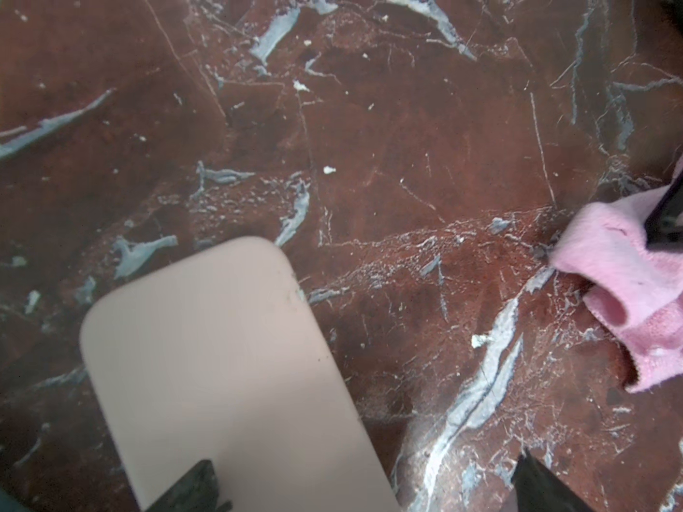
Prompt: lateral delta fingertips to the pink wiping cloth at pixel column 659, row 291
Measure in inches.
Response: right 5.1 in

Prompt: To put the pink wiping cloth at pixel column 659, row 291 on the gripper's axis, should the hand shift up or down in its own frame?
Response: up

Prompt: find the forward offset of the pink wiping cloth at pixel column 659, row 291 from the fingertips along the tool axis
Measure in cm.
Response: 6.6 cm

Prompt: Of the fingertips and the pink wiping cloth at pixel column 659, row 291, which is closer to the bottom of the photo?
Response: the fingertips

